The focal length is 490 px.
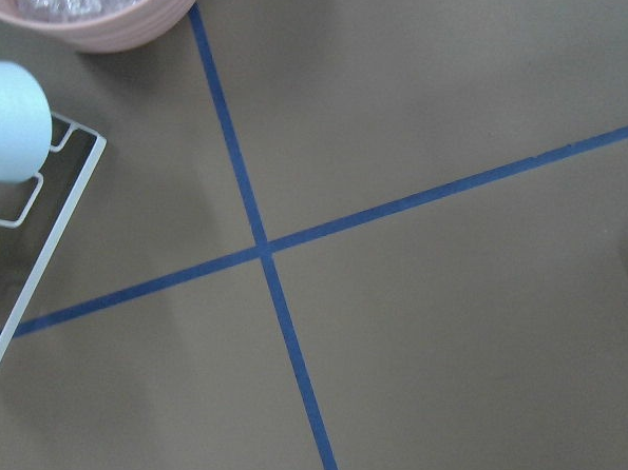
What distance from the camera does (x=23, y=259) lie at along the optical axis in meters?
0.395

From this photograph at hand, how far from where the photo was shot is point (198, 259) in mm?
397

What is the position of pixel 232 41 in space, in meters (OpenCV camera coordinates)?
(-0.069, -0.165, 0.421)

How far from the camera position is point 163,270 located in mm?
396

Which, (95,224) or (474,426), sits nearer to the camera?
(474,426)

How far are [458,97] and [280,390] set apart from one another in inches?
11.07

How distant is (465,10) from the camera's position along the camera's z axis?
42.2 cm

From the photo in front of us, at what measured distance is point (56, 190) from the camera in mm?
403

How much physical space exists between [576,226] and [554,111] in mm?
98

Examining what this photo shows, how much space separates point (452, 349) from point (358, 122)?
0.199 metres

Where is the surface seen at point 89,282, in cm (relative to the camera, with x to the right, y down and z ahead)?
(-18.0, 3.9, 39.5)

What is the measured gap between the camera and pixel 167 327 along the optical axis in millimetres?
389

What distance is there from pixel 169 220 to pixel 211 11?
18.5 centimetres

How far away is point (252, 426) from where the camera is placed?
1.240 ft

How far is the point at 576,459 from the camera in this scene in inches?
14.62

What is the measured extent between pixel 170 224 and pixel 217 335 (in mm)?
98

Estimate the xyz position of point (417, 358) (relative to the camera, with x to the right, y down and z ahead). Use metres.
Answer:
(0.081, 0.098, 0.384)

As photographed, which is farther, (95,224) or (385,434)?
(95,224)

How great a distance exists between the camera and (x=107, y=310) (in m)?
0.391

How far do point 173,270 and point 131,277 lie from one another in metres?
0.034
